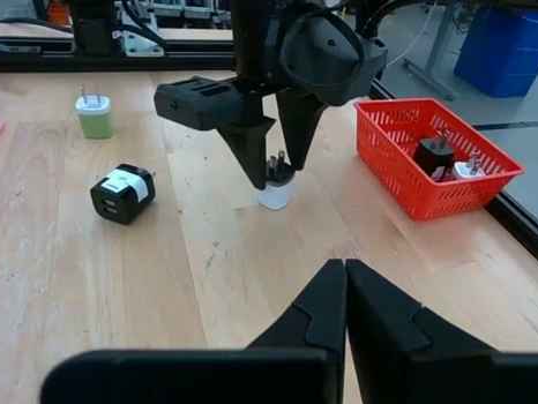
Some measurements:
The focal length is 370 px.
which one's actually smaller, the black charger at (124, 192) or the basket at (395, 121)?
black charger

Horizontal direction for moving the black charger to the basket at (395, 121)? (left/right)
right

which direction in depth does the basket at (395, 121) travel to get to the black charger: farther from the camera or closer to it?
closer

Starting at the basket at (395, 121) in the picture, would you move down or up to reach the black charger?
down

